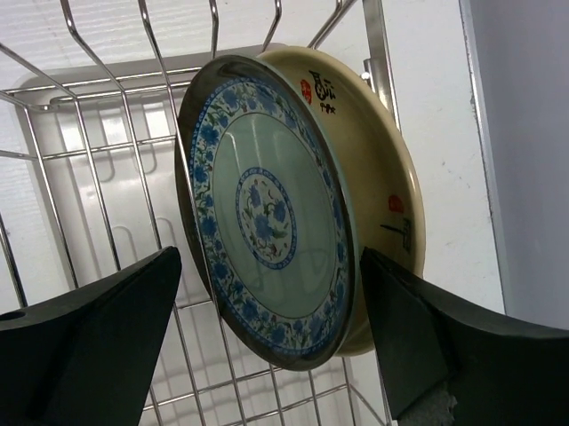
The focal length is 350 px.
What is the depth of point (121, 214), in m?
0.245
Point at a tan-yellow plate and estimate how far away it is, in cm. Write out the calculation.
Pixel: (368, 144)
Endpoints: (305, 48), (421, 274)
Size in the image = sqrt((421 - 305)^2 + (274 - 48)^2) = 254 px
Real size: about 9.5 cm
Depth = focal length * real size / size in the image = 350 * 9.5 / 254 = 13.1 cm
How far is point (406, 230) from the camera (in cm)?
12.0
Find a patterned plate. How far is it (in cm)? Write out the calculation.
Pixel: (273, 216)
Endpoints: (227, 56), (305, 369)
Size in the image = sqrt((305 - 227)^2 + (369 - 56)^2) = 323 px
Real size: about 14.7 cm
Depth = focal length * real size / size in the image = 350 * 14.7 / 323 = 15.9 cm
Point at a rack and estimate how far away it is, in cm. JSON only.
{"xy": [80, 184], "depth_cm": 23.9}
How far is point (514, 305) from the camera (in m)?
0.345
